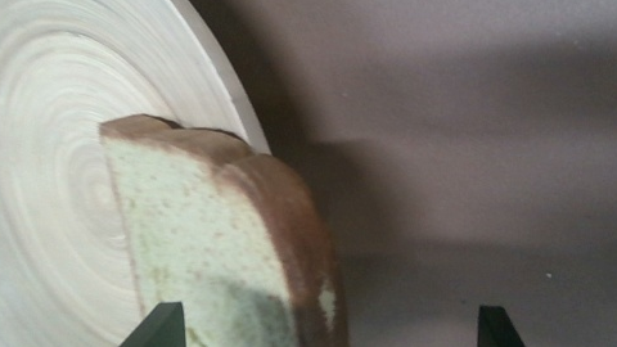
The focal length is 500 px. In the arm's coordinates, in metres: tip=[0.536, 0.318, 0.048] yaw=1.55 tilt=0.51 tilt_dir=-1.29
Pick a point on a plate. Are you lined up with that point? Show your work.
Plate: pixel (76, 34)
Spot straight below the gripper: (336, 319)
Error right in the picture: about -0.161 m
Error up in the picture: about 0.089 m
Picture right, in the arm's axes = (cos(yaw), sin(yaw)) = (cos(1.55), sin(1.55)) = (0.021, 1.000)
Picture up, in the arm's axes = (-sin(yaw), cos(yaw)) = (-1.000, 0.021)
Move = error right * picture right + error up * picture up = -0.161 * (0.021, 1.000) + 0.089 * (-1.000, 0.021) = (-0.092, -0.159) m
Target = tip + move = (0.536, 0.318) + (-0.092, -0.159) = (0.444, 0.159) m
Length of the move = sqrt((-0.092)^2 + (-0.159)^2) = 0.184 m
Lined up (within 0.02 m)? 0.184 >= 0.02, so no
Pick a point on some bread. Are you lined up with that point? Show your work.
Bread: pixel (230, 239)
Spot straight below the gripper: (336, 319)
Error right in the picture: about -0.035 m
Error up in the picture: about 0.026 m
Picture right, in the arm's axes = (cos(yaw), sin(yaw)) = (cos(1.55), sin(1.55)) = (0.021, 1.000)
Picture up, in the arm's axes = (-sin(yaw), cos(yaw)) = (-1.000, 0.021)
Move = error right * picture right + error up * picture up = -0.035 * (0.021, 1.000) + 0.026 * (-1.000, 0.021) = (-0.027, -0.034) m
Target = tip + move = (0.536, 0.318) + (-0.027, -0.034) = (0.509, 0.284) m
Length of the move = sqrt((-0.027)^2 + (-0.034)^2) = 0.043 m
Lined up (within 0.02 m)? 0.043 >= 0.02, so no
